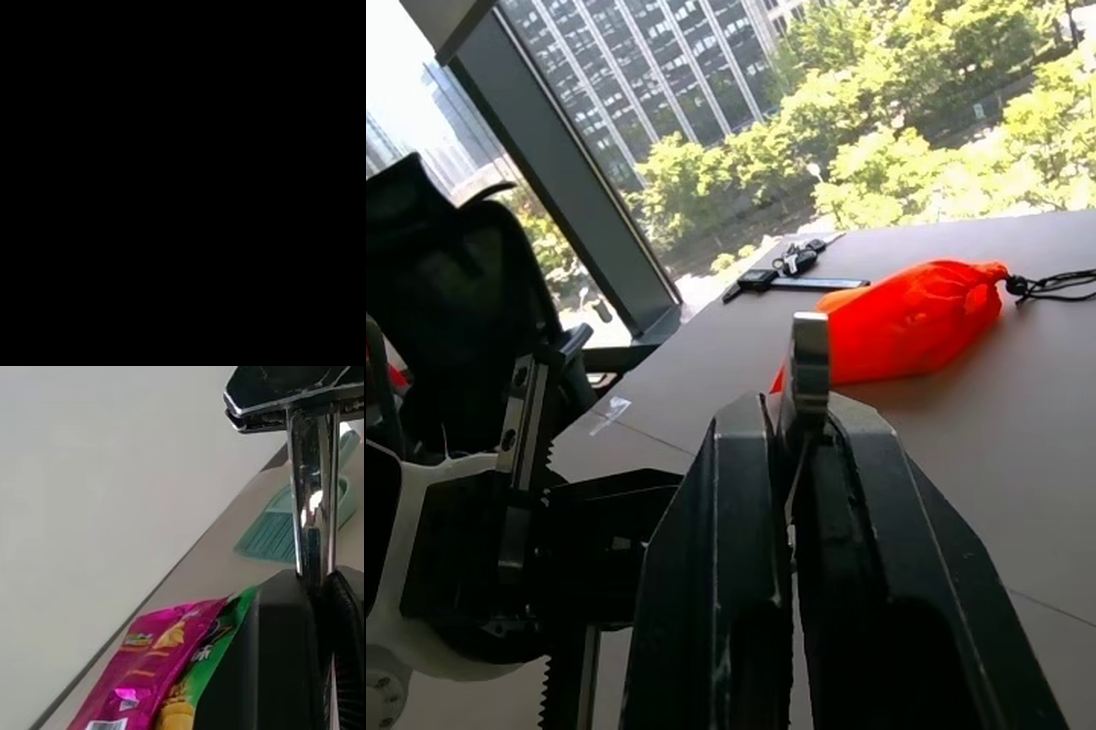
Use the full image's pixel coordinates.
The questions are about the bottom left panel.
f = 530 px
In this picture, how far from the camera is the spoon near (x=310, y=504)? approximately 0.086 metres
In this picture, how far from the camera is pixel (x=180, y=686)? approximately 0.439 metres
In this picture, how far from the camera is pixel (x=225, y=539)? approximately 0.719 metres
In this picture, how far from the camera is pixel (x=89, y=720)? approximately 0.455 metres
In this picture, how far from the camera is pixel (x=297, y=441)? approximately 0.083 metres
